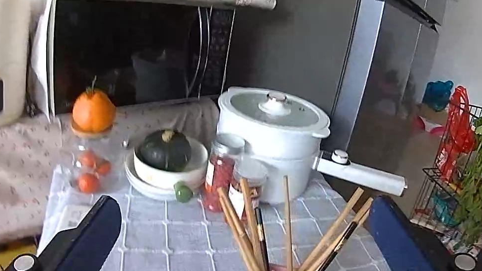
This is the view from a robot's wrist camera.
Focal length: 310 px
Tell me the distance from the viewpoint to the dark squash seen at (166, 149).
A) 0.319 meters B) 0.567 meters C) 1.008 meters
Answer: B
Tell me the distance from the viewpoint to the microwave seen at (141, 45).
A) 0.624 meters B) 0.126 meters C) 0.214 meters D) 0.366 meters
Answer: A
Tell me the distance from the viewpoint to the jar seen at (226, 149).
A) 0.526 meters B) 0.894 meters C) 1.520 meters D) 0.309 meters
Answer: A
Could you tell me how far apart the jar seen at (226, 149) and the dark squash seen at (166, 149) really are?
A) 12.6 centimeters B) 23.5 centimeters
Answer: A
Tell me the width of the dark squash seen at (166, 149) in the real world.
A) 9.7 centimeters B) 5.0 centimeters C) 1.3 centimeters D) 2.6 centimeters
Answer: A
